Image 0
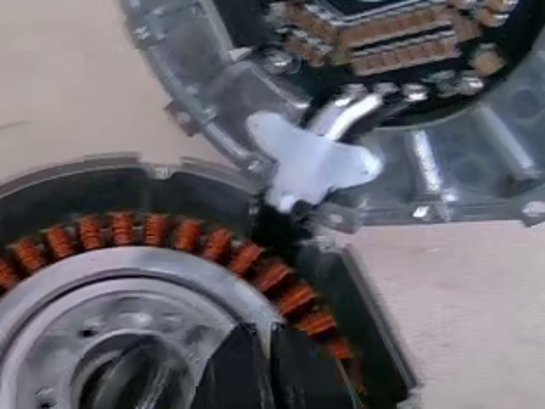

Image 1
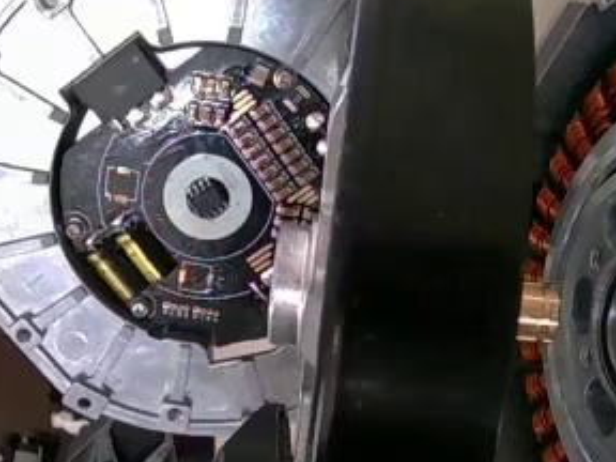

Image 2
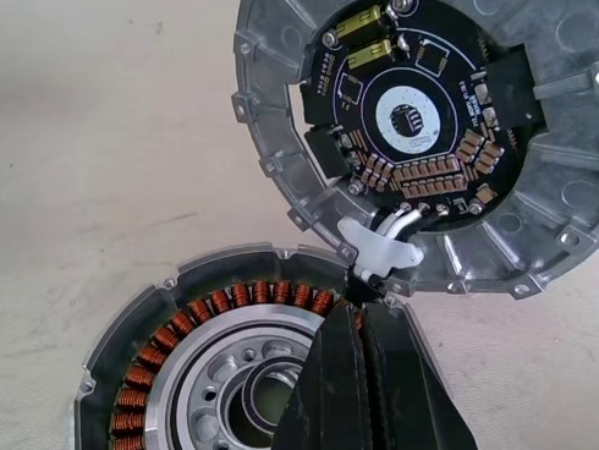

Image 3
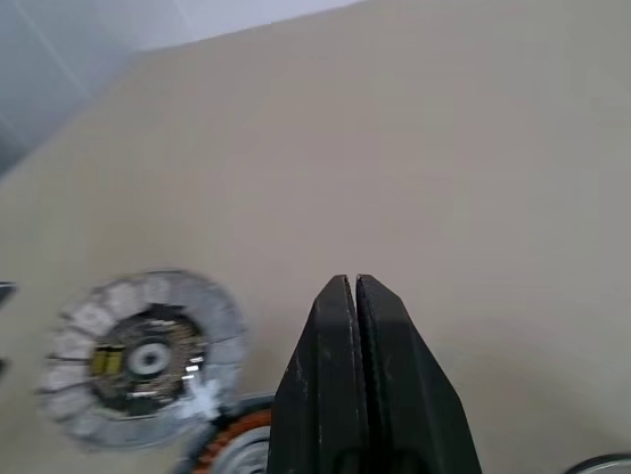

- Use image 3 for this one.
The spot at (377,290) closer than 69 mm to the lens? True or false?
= false
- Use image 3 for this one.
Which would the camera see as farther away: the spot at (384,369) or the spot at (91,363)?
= spot at (91,363)
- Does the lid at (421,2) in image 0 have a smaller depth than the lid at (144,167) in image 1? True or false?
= true
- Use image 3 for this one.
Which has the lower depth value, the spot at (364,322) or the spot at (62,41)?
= spot at (364,322)
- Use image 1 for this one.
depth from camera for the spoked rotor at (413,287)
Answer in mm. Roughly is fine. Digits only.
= 59
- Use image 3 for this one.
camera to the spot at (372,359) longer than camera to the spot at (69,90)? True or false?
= false
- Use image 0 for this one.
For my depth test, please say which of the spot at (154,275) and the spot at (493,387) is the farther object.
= spot at (493,387)
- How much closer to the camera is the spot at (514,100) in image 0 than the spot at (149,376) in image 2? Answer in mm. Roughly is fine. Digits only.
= 22
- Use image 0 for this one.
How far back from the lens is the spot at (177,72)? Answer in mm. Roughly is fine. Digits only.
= 125
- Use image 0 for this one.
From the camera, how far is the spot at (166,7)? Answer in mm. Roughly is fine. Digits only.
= 120
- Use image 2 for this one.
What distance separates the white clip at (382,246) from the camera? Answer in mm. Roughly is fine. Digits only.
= 126
